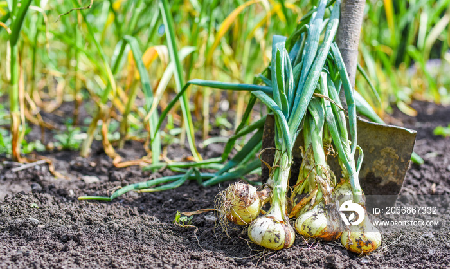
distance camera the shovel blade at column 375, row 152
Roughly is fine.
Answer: 67 centimeters.
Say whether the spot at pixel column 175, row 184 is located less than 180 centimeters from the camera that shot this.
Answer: Yep.
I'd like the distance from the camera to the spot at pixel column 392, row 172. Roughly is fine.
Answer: 67 centimeters.
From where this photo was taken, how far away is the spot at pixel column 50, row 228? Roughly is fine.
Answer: 61 centimeters.
